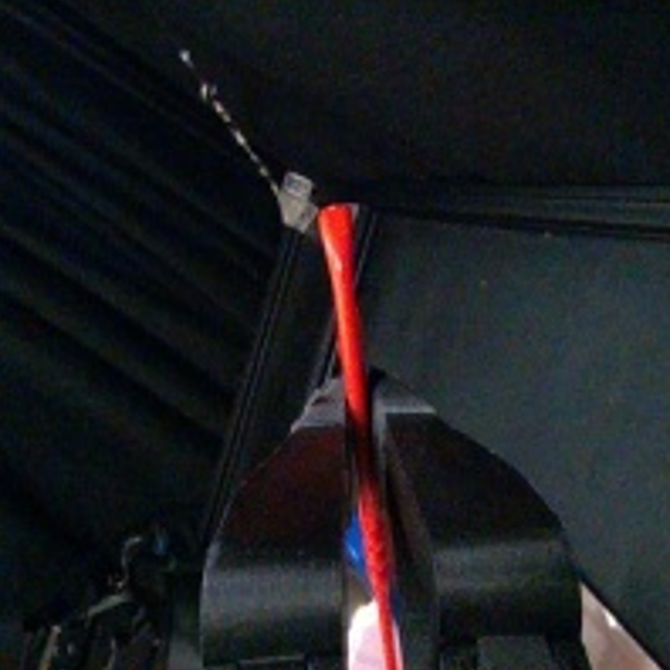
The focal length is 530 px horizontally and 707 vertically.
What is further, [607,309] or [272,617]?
[607,309]

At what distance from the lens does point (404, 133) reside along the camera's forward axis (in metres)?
0.421

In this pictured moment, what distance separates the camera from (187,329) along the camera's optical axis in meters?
0.666

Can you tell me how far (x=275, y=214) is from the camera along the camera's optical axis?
0.688 metres

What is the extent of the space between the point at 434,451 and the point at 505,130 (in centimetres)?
28.8

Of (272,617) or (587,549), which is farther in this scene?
(587,549)

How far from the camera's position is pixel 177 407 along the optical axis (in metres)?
0.686

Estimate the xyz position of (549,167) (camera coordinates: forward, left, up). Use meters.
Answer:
(0.362, -0.147, 0.086)

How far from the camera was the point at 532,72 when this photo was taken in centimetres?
27.7

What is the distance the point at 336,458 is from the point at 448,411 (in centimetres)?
34.5

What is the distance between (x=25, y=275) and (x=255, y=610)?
2.055 ft

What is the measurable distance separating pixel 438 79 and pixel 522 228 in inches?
5.07

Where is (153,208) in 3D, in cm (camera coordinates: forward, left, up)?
(62.6, 21.4, 11.2)

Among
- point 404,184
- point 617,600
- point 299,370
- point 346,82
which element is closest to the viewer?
point 617,600

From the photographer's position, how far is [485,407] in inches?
15.71

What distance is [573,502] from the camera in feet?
1.065

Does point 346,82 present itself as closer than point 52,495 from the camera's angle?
Yes

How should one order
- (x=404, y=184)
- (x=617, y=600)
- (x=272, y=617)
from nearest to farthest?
(x=272, y=617)
(x=617, y=600)
(x=404, y=184)

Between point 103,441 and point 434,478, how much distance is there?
0.655 metres

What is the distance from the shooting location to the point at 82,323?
0.622m

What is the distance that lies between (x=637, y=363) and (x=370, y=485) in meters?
0.259

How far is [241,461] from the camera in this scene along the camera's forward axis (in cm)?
69.0

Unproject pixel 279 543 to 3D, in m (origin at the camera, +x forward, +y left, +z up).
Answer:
(0.076, 0.008, -0.022)
